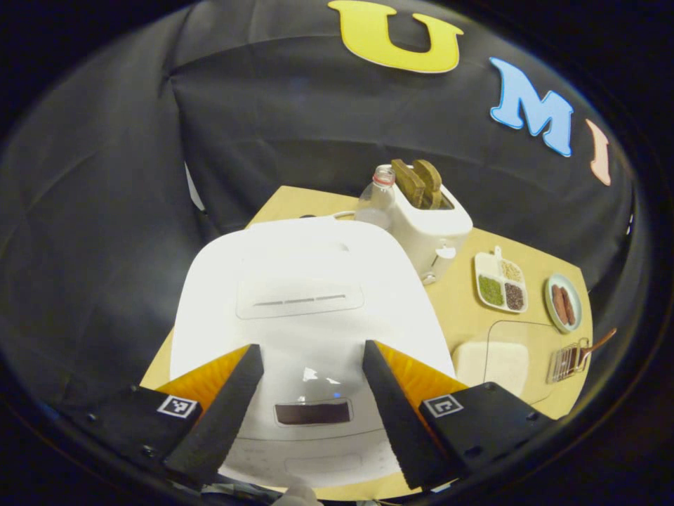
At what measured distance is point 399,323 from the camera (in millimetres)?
194

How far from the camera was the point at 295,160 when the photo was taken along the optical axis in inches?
24.91

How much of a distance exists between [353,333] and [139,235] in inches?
29.30

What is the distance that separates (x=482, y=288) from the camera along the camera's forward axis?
17.51 inches

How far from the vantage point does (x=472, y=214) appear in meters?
0.681

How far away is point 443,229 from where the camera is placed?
344 millimetres

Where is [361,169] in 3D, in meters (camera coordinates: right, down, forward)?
(0.078, -0.285, 0.633)

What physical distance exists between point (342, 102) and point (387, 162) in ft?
0.783

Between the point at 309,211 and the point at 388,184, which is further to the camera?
the point at 309,211

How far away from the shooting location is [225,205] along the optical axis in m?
0.817

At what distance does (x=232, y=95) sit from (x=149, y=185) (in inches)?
16.29

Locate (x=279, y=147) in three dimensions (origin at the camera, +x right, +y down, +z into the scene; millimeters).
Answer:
(-166, -367, 596)

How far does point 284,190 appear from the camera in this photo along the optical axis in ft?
2.254

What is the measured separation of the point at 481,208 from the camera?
0.652 meters

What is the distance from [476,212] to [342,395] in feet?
2.542

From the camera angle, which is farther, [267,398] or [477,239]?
[477,239]

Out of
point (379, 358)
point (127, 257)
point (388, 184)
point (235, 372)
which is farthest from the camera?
point (127, 257)
